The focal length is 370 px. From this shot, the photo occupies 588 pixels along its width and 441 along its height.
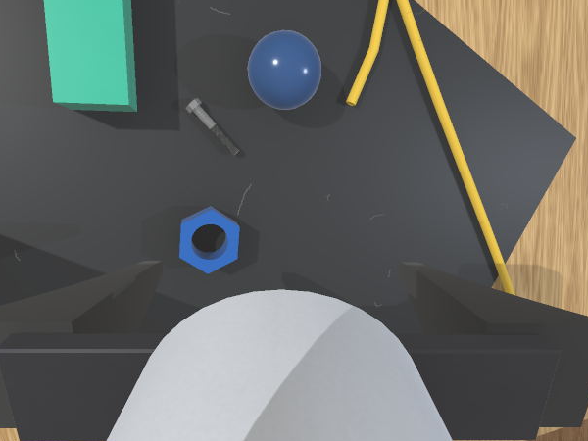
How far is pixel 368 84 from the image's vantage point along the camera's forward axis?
233mm

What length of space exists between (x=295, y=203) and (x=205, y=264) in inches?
2.64

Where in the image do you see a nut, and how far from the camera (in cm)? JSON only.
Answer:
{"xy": [217, 256], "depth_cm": 21.2}

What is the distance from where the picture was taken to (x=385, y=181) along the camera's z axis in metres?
0.247

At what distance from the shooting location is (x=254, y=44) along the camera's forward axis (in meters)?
0.211

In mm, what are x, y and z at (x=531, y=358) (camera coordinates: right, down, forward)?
(48, 28, 76)

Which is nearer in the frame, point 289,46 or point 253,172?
point 289,46

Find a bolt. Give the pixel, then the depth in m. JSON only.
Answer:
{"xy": [210, 123], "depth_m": 0.206}

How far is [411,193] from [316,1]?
134 mm

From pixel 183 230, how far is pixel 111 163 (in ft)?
0.181

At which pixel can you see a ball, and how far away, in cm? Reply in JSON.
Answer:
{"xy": [284, 70], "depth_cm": 18.0}

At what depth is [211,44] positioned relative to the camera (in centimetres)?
20.5

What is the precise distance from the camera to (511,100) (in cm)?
26.2

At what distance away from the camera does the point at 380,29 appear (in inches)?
8.78

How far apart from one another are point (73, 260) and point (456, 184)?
24.9cm

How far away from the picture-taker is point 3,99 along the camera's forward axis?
184 mm

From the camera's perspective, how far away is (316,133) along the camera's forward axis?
0.229 metres

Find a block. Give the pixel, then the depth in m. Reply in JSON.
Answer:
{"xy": [90, 45], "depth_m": 0.167}

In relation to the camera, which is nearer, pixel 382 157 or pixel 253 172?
pixel 253 172

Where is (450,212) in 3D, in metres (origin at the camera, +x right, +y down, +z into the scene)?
(0.111, -0.006, 0.264)

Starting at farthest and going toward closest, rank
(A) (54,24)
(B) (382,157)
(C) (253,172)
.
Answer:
(B) (382,157)
(C) (253,172)
(A) (54,24)
